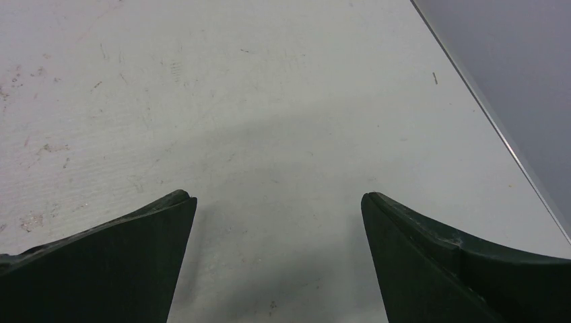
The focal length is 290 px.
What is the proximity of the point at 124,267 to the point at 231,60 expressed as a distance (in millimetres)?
184

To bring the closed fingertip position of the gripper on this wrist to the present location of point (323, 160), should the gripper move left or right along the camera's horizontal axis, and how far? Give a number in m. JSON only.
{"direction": "right", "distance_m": 0.032}

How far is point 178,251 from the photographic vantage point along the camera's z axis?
129 millimetres

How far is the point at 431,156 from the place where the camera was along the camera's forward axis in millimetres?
229

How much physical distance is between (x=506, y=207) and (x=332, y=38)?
197 millimetres

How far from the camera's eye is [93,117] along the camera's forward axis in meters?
0.193

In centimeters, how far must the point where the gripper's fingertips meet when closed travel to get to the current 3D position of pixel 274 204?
4.3

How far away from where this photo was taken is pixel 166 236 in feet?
0.381

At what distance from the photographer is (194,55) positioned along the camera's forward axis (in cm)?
22.7

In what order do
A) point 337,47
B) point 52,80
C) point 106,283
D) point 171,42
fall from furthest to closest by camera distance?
point 337,47 > point 171,42 > point 52,80 > point 106,283

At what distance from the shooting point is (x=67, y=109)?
0.630 ft

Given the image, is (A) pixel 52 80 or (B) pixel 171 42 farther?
(B) pixel 171 42

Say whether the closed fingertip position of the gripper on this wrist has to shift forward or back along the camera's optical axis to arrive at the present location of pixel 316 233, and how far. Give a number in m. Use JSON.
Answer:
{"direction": "forward", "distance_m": 0.039}

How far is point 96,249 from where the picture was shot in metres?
0.075

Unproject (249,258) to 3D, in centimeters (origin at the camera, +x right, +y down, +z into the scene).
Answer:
(-2.0, 5.9, 17.5)

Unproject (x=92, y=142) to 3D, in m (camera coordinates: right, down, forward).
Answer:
(-0.122, -0.012, 0.186)

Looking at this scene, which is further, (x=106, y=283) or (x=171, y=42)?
(x=171, y=42)

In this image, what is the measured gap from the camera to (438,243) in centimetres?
8.0

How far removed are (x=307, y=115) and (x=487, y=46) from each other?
8.13 inches

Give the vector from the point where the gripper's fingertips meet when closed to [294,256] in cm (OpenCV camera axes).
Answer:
(1.0, 4.0, 3.1)

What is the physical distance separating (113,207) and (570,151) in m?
0.354

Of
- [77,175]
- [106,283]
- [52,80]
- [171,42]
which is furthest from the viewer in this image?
[171,42]

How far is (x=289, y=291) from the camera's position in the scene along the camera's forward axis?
0.172 meters

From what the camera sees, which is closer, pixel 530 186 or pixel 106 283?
pixel 106 283

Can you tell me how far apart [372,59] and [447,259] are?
222 mm

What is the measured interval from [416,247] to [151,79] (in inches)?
8.00

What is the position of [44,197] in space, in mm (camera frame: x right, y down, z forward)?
(-139, 21, 168)
